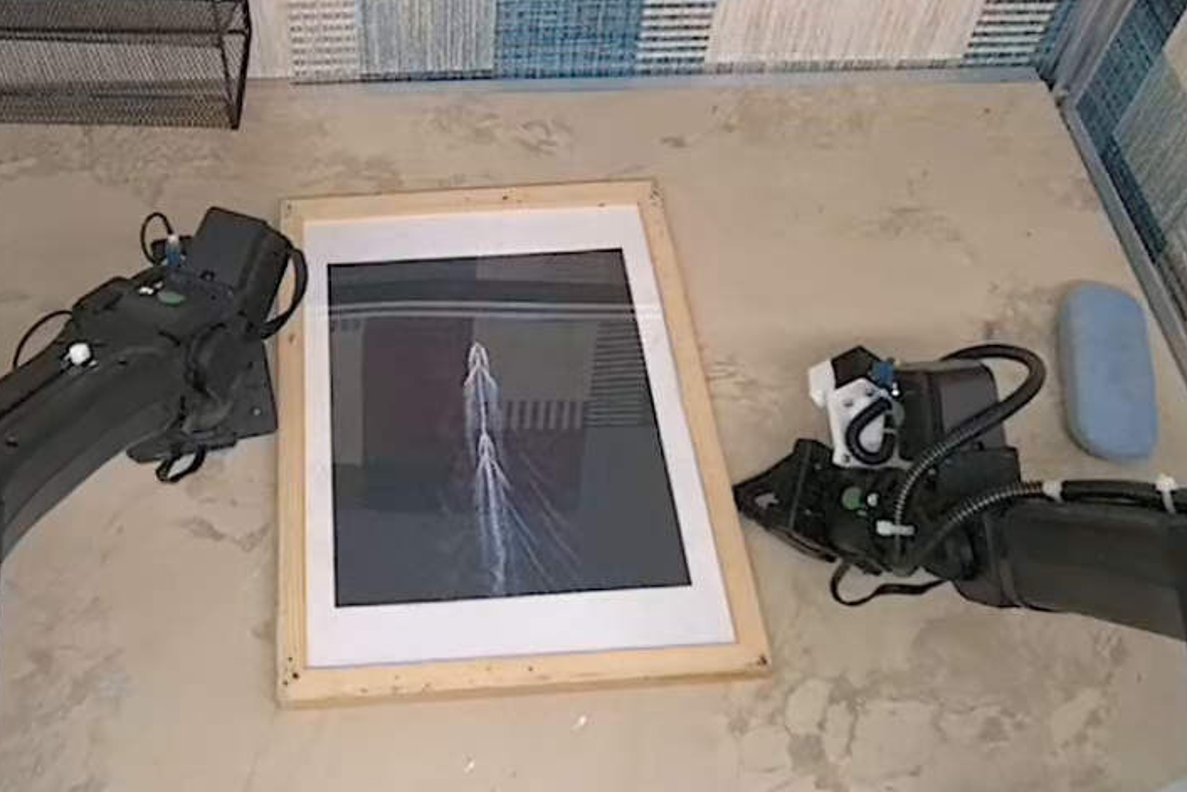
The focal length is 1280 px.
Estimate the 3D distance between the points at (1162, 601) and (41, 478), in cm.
49.8
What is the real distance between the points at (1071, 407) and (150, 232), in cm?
71.8
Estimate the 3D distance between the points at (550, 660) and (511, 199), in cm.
40.5
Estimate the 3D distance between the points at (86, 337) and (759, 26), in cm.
81.4
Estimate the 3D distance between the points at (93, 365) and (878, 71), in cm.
93.2
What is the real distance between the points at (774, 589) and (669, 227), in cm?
32.9
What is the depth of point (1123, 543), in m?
0.593
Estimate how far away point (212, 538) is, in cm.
94.3
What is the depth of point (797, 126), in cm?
120.9
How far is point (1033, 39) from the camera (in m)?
1.254
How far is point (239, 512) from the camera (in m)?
0.959
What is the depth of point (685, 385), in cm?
100.9
